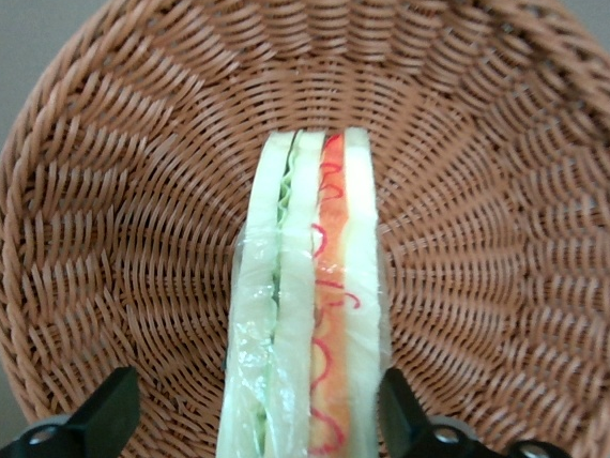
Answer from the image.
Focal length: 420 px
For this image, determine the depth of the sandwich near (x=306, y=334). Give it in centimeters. 13.1 cm
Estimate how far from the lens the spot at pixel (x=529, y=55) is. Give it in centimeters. 17.4 cm
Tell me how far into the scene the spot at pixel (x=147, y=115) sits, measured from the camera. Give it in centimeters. 19.8 cm
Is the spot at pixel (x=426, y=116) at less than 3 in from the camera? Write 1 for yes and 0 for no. 0
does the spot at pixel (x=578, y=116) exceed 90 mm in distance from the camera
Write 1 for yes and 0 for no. 1
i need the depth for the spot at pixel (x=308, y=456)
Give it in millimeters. 117 mm
